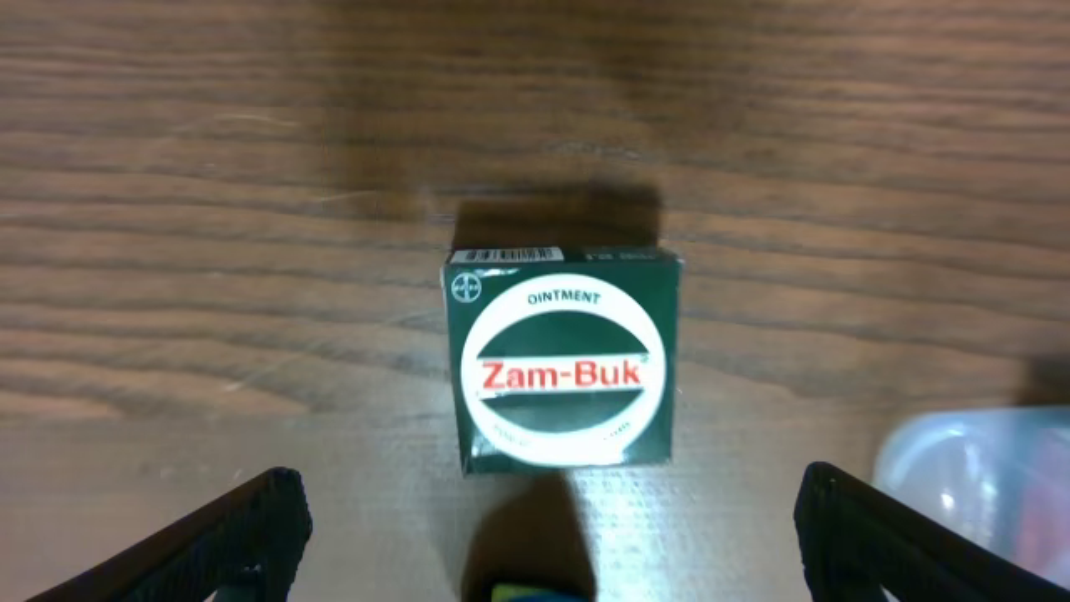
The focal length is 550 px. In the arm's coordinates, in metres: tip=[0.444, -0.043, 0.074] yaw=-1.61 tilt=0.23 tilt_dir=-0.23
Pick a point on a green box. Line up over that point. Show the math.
Green box: at (562, 315)
Spot straight below the gripper: (526, 380)
Error right in the picture ≈ 0.009 m
Error up in the picture ≈ 0.017 m
Picture right, in the arm's axes = (cos(yaw), sin(yaw)) = (cos(-1.61), sin(-1.61)) = (-0.039, -0.999)
Picture up, in the arm's axes = (-sin(yaw), cos(yaw)) = (0.999, -0.039)
Move = error right × picture right + error up × picture up = 0.009 × (-0.039, -0.999) + 0.017 × (0.999, -0.039) = (0.017, -0.010) m
Goal = tip + move = (0.444, -0.043) + (0.017, -0.010) = (0.461, -0.053) m
Length of the move = √(0.017² + (-0.010)²) = 0.01972 m
Lined up to begin with (within 0.02 m)? 0.01972 < 0.02, so yes
